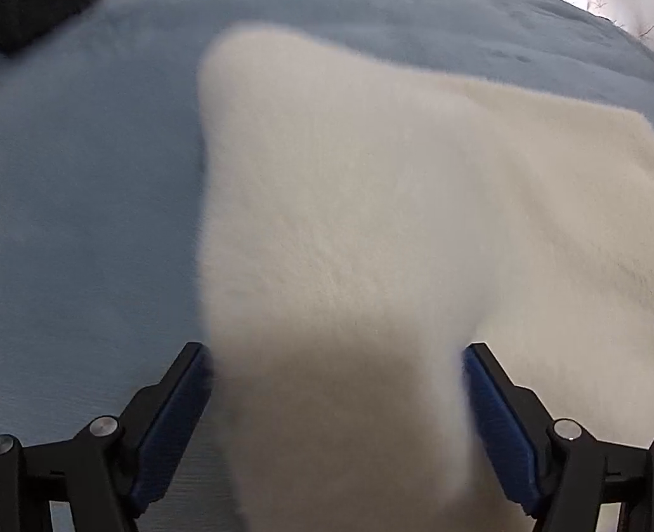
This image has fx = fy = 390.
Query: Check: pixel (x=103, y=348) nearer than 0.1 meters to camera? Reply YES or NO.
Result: NO
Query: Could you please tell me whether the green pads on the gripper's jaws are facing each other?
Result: They face each other, but they're blue, not green.
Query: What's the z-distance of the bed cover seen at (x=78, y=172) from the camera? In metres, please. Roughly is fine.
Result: 0.28 meters, roughly.
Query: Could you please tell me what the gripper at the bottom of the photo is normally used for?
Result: It is normally used for grasping and holding objects.
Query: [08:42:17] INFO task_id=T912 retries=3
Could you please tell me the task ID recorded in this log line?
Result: The task ID is T912.
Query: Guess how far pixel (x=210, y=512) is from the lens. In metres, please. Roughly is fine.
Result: Looks like 0.15 meters.
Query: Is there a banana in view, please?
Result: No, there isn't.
